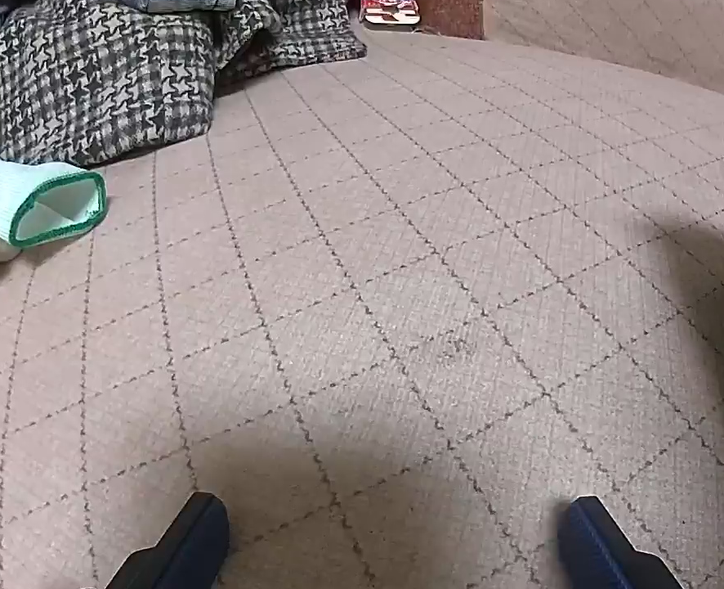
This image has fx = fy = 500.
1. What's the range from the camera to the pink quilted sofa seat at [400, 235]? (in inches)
It's about 7.7 in away.
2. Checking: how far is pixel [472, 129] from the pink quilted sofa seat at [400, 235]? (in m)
Around 0.113 m, point to point.
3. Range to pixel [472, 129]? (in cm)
I'd say 27.0 cm.
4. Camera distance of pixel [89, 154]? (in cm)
Roughly 27.6 cm.
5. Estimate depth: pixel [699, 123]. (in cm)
That's 29.0 cm.
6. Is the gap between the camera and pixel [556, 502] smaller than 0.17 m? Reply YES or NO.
YES
